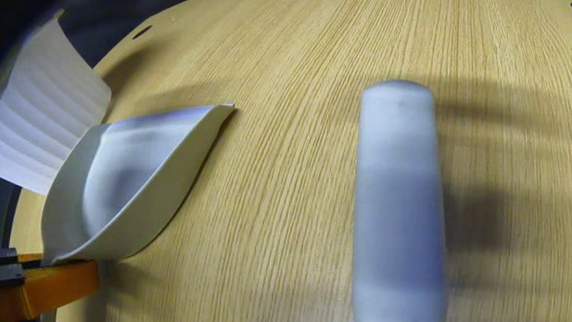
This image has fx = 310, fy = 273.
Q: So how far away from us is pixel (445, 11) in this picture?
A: 23.5 cm.
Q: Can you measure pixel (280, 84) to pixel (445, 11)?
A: 18.0 cm.
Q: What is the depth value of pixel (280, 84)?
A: 24.3 cm.
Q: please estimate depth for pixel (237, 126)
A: 23.6 cm.
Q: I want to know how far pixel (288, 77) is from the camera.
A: 24.4 cm.
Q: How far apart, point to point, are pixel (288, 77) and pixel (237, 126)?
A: 6.1 cm.
